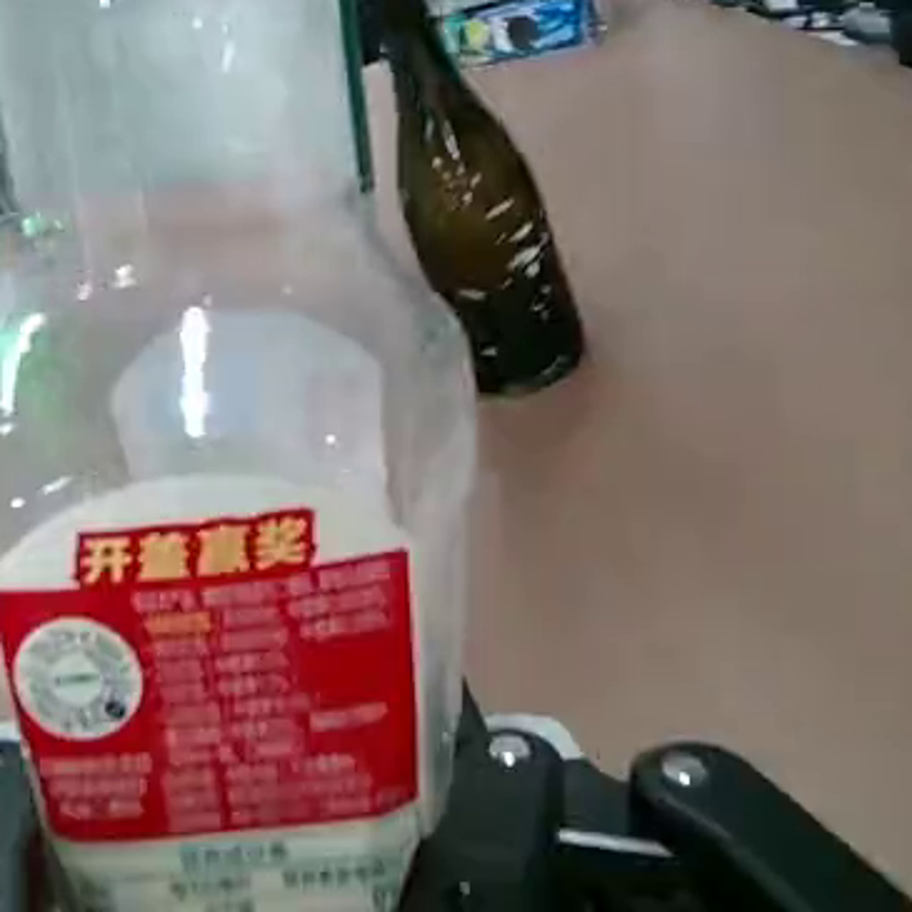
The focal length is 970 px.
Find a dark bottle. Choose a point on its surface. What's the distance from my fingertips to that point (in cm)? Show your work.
Where the fingertips would meet: at (290, 655), depth ≈ 15.6 cm
Dark bottle: at (470, 198), depth ≈ 57.0 cm
Ahead = object depth - fingertip depth = 57.0 - 15.6 = 41.4 cm
Right of the fingertips ≈ 8.4 cm
Down from the fingertips ≈ -12.4 cm
Straight-line distance = √(ahead² + right² + down²) = √(41.4² + 8.4² + (-12.4)²) = 44.0 cm
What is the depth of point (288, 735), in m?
0.09
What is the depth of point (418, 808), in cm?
9.3
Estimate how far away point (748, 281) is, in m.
0.63
